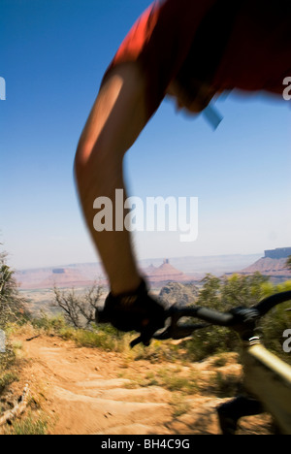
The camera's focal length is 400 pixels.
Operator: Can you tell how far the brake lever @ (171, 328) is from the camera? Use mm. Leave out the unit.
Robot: 707
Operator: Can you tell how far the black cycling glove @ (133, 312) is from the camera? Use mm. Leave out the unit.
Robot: 577
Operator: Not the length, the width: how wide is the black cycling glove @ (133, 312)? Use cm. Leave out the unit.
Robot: 10.0
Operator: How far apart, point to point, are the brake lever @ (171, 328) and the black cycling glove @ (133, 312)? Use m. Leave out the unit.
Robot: 0.154
